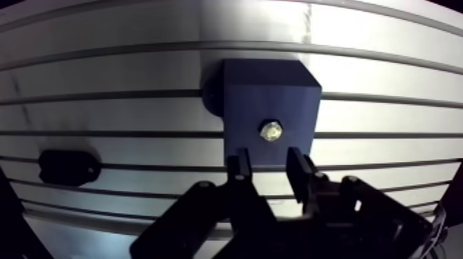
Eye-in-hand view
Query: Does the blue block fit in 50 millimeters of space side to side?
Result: Nope.
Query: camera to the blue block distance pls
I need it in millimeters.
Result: 189
